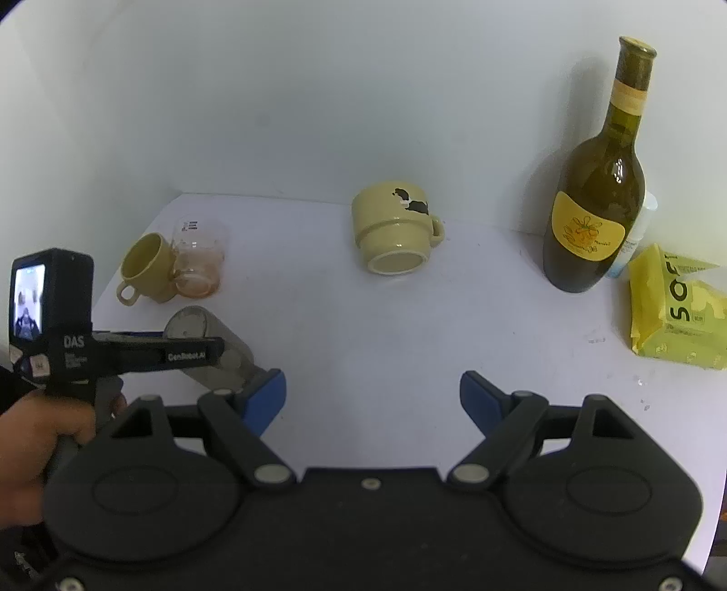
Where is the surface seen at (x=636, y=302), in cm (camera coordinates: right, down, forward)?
(30.0, 1.1, 30.5)

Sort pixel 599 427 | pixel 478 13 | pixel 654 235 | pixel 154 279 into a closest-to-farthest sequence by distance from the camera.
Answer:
pixel 599 427 < pixel 478 13 < pixel 654 235 < pixel 154 279

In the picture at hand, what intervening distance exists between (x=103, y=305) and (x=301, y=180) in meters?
0.455

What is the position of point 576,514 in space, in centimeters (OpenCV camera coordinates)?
(3.4, 3.7, 4.0)

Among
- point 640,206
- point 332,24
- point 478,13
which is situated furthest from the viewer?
point 332,24

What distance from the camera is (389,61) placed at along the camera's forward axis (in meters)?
0.290

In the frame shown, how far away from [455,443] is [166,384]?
1.209 ft

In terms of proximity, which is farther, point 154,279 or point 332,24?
point 154,279

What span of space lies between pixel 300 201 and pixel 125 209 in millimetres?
652

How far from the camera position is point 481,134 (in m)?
0.328

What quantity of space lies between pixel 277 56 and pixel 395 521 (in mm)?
428

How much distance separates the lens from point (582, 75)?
0.224 m

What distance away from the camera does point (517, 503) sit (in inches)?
1.79

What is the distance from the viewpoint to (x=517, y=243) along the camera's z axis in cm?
41.1

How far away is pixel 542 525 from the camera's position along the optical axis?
40 millimetres

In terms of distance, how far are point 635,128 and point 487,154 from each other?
0.577ft

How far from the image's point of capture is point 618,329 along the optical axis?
0.321 meters

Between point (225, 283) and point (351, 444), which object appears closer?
point (351, 444)

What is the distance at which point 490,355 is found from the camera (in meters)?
0.340

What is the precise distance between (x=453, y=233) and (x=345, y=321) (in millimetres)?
182

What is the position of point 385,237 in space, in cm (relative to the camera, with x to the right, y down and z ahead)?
(1.2, -5.7, 35.4)

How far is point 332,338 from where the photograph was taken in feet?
1.262

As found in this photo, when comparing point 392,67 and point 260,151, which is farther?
point 260,151
